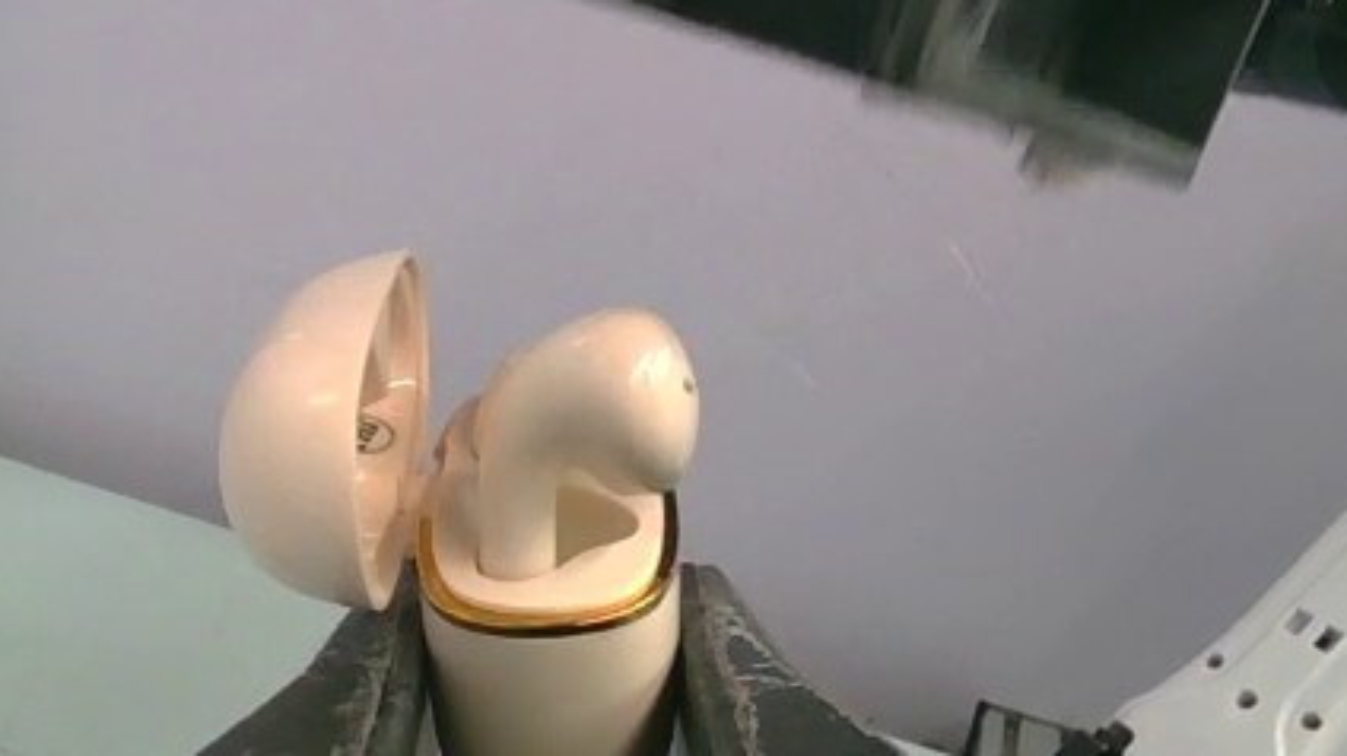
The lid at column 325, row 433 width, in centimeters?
~1.8cm
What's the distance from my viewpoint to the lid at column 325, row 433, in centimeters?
~10.9cm
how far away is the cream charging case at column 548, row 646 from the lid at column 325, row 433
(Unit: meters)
~0.025m
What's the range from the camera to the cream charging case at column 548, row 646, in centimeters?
~11.0cm
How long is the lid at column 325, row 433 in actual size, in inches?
~1.2in
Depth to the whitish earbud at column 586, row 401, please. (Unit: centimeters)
~10.6cm
